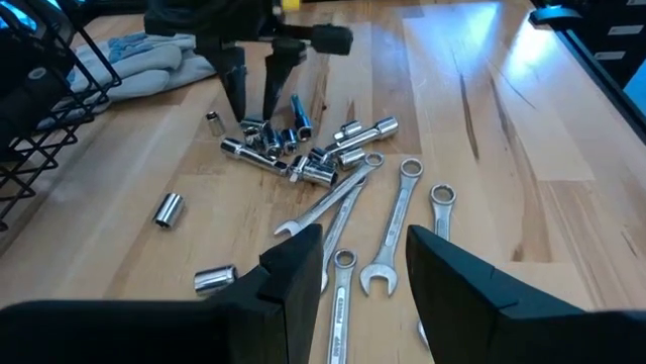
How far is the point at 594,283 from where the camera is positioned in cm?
20.4

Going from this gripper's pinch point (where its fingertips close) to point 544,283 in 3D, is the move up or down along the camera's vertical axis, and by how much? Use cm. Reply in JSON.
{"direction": "down", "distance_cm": 4.4}

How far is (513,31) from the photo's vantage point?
1.384ft

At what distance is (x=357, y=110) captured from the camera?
1.120 feet

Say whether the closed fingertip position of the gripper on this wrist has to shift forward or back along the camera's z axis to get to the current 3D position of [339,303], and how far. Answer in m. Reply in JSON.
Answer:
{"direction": "forward", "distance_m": 0.100}

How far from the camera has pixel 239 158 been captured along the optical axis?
30.4cm

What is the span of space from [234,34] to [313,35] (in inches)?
2.74

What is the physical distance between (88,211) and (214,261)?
13.7 cm

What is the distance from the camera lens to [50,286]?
0.783ft

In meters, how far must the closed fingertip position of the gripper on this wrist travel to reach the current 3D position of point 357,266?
0.125

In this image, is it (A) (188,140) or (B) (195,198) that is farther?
(A) (188,140)

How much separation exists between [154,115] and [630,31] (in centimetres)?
71.6

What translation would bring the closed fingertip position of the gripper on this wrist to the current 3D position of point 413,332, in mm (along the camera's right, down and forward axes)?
(43, 70, 87)

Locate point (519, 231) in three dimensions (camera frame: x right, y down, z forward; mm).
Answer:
(139, 33, 234)

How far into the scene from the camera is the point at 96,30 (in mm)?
548

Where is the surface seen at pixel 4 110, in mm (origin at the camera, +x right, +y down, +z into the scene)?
(-255, -59, 257)

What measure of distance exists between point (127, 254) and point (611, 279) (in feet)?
1.110

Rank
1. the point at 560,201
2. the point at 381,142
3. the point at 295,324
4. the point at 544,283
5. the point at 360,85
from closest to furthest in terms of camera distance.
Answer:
the point at 295,324 → the point at 544,283 → the point at 560,201 → the point at 381,142 → the point at 360,85

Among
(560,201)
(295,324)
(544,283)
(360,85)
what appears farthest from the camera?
(360,85)

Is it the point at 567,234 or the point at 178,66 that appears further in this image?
the point at 178,66

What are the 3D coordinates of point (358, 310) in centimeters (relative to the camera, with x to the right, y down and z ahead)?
(2.0, 7.9, 20.8)

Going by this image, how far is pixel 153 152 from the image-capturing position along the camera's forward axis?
0.327m

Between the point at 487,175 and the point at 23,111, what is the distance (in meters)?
0.383

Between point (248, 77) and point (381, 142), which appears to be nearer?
point (381, 142)

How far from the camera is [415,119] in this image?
324 millimetres

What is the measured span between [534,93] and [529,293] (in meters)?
0.344

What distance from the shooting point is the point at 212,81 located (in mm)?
406
